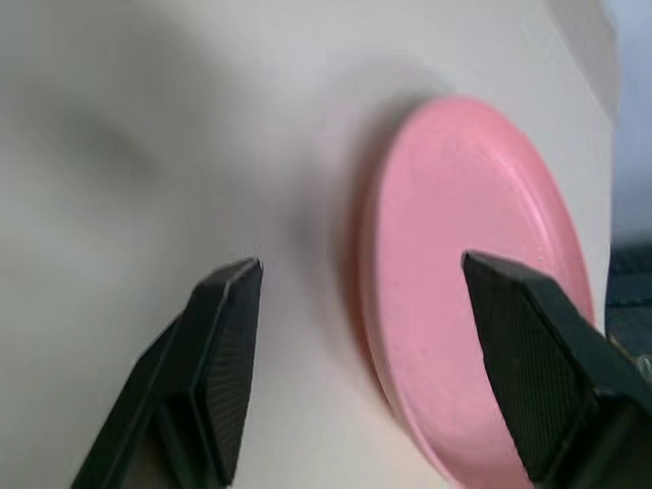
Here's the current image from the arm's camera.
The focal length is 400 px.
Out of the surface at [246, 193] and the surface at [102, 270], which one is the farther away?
The more distant is the surface at [246, 193].
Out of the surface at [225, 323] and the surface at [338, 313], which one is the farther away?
The more distant is the surface at [338, 313].
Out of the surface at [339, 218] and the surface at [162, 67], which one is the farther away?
The more distant is the surface at [339, 218].
